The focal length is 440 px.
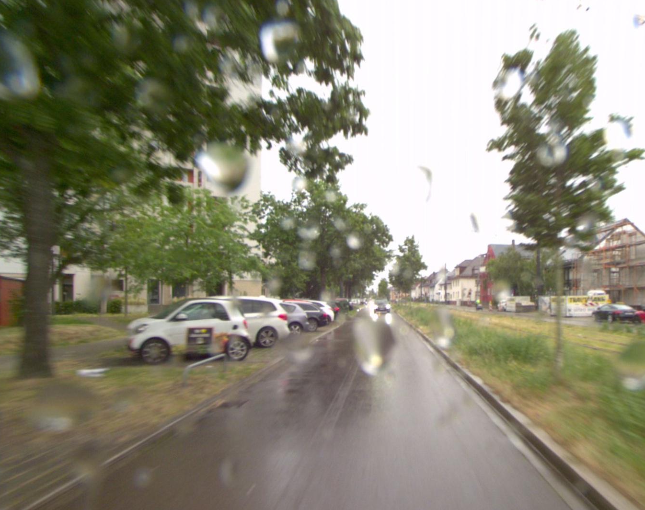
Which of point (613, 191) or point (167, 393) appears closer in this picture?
point (613, 191)

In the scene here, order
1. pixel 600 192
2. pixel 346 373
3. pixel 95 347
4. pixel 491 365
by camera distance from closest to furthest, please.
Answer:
1. pixel 600 192
2. pixel 491 365
3. pixel 346 373
4. pixel 95 347

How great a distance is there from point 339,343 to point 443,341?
4059mm

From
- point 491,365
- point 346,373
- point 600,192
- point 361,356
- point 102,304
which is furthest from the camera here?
point 102,304

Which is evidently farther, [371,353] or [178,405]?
[371,353]

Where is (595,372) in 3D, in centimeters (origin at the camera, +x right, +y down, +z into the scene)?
(477, 201, 676)

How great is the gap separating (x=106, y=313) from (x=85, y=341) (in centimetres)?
2350

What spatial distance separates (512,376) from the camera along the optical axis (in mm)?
7440

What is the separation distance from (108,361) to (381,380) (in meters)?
6.97

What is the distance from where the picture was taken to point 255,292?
1849 inches

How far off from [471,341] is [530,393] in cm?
673

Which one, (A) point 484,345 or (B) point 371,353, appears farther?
(B) point 371,353

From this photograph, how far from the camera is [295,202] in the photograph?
35.5 meters

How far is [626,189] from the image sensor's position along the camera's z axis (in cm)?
622

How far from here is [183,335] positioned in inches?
414

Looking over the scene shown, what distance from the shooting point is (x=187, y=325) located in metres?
10.7

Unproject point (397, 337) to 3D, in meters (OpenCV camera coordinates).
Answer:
(3.14, 3.32, 17.09)

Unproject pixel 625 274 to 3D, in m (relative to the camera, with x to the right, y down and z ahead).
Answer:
(31.33, 1.84, 40.77)

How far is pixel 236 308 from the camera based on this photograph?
37.5 feet

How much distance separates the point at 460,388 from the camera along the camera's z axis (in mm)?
7716

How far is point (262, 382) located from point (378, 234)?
23.7m

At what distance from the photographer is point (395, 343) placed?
15656 millimetres

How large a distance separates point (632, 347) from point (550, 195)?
10.9 meters
